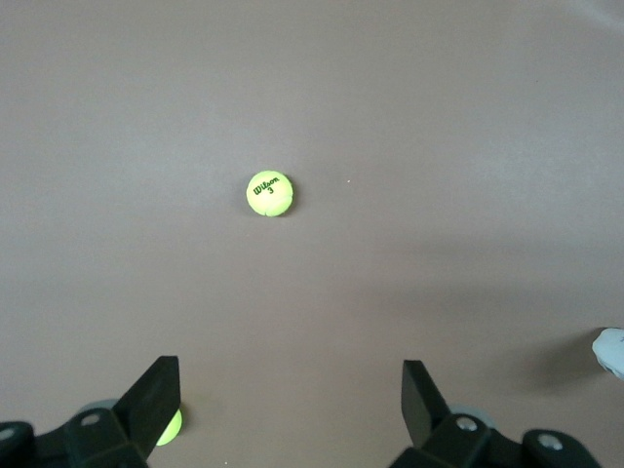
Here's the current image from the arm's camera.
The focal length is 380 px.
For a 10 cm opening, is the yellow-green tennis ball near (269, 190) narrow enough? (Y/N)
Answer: Y
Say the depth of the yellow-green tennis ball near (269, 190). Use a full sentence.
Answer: The yellow-green tennis ball near (269, 190) has a depth from the camera of 54.6 cm.
